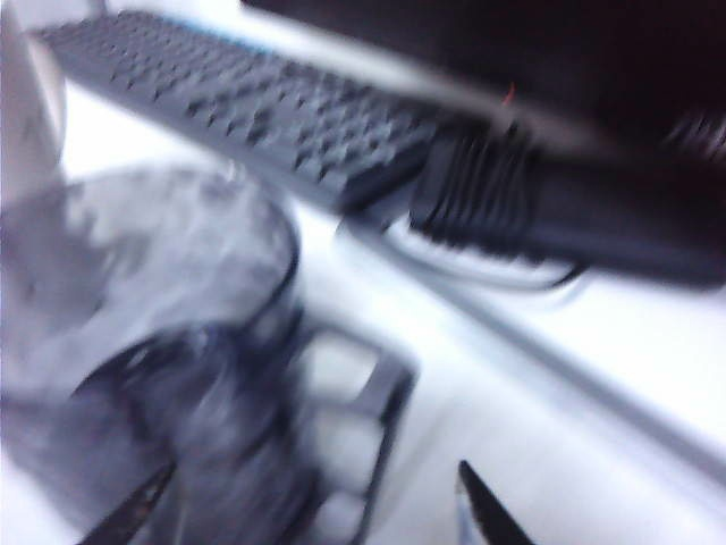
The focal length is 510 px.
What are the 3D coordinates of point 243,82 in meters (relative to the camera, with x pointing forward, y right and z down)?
(0.394, -0.096, -0.143)

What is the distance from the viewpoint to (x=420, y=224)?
0.257 meters

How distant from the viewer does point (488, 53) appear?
0.212 metres

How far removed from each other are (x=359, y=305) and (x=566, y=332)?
0.304ft

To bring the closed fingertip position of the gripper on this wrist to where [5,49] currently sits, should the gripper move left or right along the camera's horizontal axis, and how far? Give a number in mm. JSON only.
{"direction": "left", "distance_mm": 106}

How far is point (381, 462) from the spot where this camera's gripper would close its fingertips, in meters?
0.092

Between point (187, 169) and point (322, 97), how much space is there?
4.24 inches

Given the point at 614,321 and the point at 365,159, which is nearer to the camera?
the point at 614,321

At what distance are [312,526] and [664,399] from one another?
139 mm

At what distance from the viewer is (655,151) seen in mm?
181

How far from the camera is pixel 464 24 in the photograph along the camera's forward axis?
214mm

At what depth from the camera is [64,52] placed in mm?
457

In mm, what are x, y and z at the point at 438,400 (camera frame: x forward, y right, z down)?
(202, 27, 51)

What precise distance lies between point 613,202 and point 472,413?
12.3 centimetres

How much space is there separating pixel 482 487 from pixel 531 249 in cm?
17.2

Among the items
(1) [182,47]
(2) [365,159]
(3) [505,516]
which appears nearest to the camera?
(3) [505,516]

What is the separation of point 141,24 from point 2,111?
0.423m

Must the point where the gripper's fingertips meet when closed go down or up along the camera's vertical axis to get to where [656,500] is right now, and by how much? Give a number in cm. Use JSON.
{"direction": "down", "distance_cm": 3.9}

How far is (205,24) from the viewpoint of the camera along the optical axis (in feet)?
1.714

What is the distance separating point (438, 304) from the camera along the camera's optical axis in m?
0.235

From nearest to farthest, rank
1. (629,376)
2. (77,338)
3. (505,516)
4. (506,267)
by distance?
(505,516) < (77,338) < (629,376) < (506,267)

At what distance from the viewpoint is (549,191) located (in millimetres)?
250

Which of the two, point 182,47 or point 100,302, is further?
point 182,47

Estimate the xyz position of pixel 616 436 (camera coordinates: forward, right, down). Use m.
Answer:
(0.186, 0.088, 0.059)

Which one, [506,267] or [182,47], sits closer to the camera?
[506,267]

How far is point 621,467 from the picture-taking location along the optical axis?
0.592 feet

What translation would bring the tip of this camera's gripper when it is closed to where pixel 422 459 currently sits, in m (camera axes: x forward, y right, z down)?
(0.088, 0.028, 0.030)
